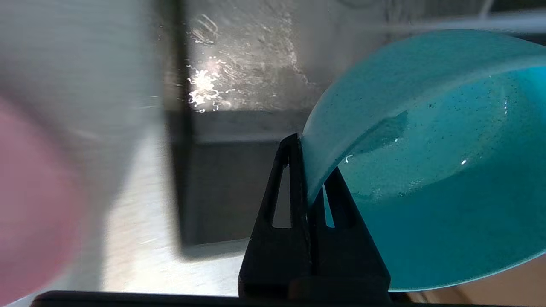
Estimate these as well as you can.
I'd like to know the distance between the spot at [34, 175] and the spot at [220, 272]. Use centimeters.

17.3 cm.

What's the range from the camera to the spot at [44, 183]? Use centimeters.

18.2 cm.

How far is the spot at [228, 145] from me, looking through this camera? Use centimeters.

43.9 cm.

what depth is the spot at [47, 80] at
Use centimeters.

20.5 cm.

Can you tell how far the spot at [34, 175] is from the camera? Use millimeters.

181 mm.

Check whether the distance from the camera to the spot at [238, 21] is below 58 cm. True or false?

True.

